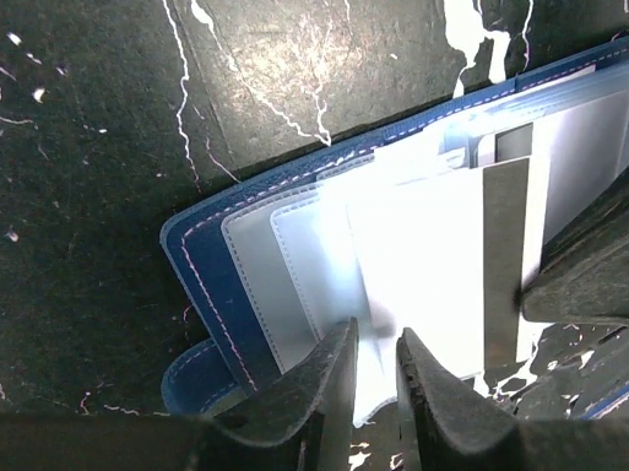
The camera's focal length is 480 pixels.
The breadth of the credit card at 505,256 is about 0.05 meters.
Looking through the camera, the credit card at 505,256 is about 0.14 meters away.
